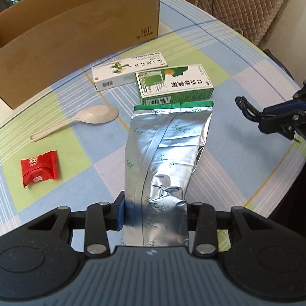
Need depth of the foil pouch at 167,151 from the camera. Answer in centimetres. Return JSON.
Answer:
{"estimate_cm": 11.8}
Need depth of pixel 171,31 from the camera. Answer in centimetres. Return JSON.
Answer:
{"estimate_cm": 36.0}
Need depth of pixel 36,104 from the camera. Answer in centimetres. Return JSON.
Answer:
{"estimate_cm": 28.5}
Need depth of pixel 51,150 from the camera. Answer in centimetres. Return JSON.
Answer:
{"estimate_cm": 25.6}
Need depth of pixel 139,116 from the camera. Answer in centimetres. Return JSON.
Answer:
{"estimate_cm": 13.6}
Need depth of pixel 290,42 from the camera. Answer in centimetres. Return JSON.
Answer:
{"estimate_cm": 56.6}
